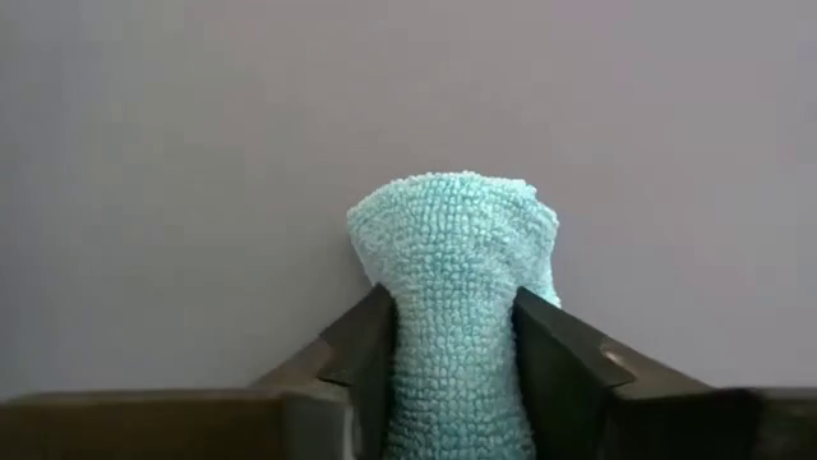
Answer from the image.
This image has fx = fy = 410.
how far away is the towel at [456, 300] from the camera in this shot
Around 90 mm.
